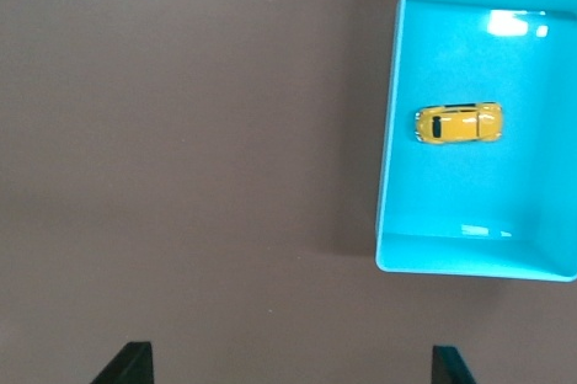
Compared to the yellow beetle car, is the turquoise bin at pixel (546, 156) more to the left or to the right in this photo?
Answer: right
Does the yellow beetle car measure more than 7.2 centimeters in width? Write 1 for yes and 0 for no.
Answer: 0
